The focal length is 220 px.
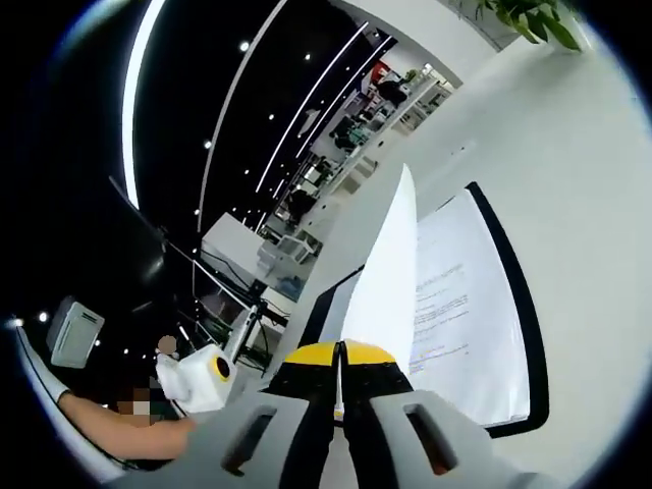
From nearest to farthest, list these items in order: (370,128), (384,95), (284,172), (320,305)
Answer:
(320,305) < (370,128) < (384,95) < (284,172)

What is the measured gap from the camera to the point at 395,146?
2077 mm

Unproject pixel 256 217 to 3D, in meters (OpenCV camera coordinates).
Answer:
(-2.236, -0.902, 5.817)

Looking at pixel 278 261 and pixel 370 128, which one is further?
pixel 278 261

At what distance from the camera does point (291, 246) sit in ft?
11.282

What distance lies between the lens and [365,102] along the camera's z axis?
4117 mm

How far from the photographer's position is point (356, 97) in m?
4.101

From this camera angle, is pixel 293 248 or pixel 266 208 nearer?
pixel 293 248

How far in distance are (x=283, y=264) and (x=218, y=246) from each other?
1.651m

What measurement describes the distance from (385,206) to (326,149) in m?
5.656

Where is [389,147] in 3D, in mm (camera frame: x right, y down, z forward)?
(600, -1108, 2099)

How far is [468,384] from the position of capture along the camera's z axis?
4.42 inches

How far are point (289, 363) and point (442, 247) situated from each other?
24.0 centimetres

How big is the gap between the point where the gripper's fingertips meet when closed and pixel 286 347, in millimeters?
511

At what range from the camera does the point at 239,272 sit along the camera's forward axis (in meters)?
4.307

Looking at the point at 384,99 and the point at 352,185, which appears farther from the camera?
the point at 384,99

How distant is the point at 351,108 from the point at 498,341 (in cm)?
533.2

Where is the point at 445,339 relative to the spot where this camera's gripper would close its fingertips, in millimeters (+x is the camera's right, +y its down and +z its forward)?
(97, 21, 39)

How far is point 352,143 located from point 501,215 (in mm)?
5891

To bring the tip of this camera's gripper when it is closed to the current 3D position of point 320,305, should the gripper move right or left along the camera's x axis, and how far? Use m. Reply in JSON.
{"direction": "left", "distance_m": 0.041}

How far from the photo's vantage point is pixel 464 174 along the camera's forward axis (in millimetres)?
308

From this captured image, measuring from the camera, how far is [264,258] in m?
3.982

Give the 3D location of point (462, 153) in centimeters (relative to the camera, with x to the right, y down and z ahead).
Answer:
(25.9, -19.5, 35.0)

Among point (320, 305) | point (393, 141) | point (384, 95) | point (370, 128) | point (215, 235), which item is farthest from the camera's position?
point (215, 235)

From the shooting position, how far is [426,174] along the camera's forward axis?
0.452m

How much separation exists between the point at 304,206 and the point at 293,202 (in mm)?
301

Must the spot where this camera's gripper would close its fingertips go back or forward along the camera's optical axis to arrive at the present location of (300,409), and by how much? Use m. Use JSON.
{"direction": "back", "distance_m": 0.072}
